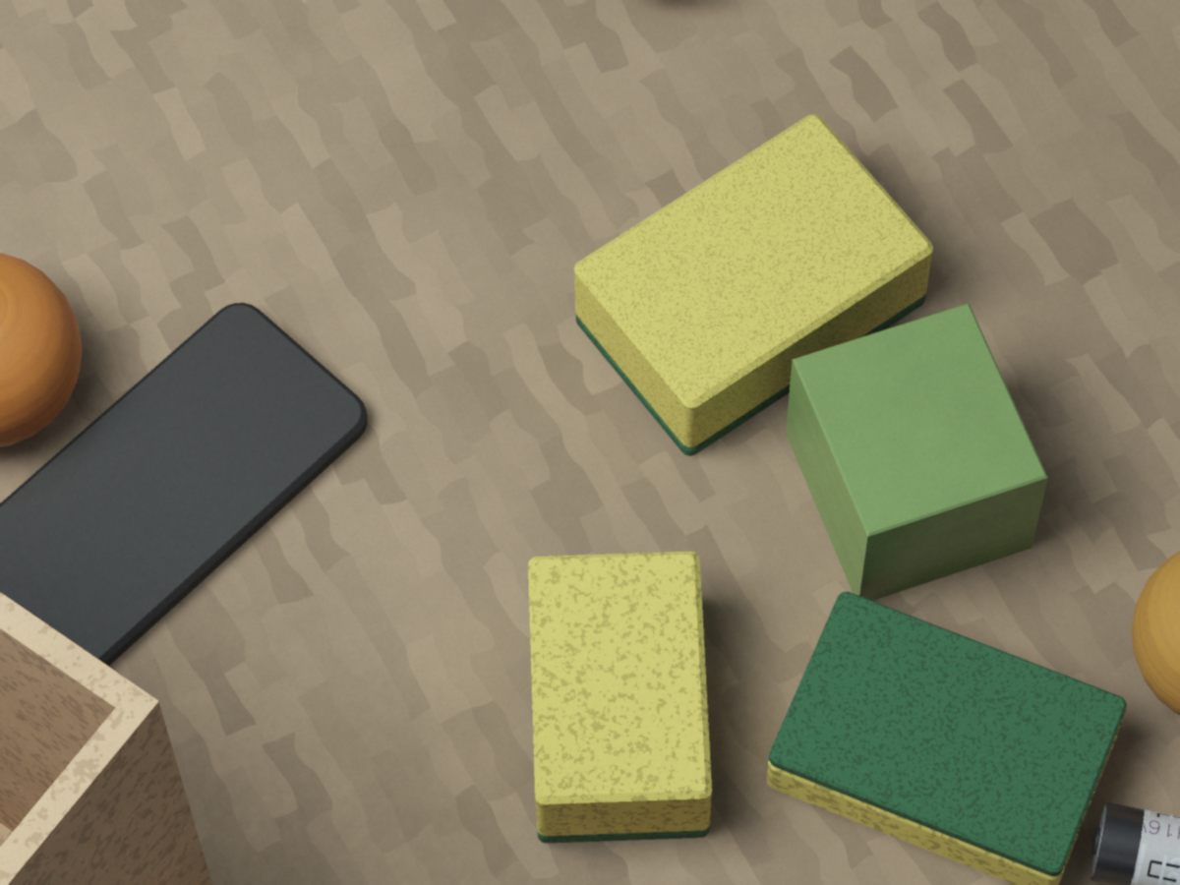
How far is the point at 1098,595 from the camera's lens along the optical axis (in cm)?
126.3

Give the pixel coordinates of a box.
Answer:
[914, 453]

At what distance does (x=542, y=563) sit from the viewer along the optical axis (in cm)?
122.7

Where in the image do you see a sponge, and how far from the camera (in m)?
(945,742), 1.212 m

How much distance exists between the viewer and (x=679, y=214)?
1284 millimetres

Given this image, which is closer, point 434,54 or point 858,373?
point 858,373

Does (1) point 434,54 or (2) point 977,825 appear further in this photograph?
(1) point 434,54

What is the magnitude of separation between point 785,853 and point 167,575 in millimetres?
227

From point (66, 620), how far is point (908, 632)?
11.05 inches

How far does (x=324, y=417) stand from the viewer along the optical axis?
50.62 inches

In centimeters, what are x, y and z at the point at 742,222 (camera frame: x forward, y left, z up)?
(128.2, -5.2, 7.5)

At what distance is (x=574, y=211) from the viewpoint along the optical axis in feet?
4.365

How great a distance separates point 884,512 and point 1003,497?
0.133ft

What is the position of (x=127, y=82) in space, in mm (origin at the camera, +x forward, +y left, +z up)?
(1356, 168, 131)

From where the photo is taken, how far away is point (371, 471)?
128.6 cm

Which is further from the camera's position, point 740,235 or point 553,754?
point 740,235

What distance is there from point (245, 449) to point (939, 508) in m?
0.241

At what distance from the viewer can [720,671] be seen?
1.252 m

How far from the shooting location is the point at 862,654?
4.021 feet
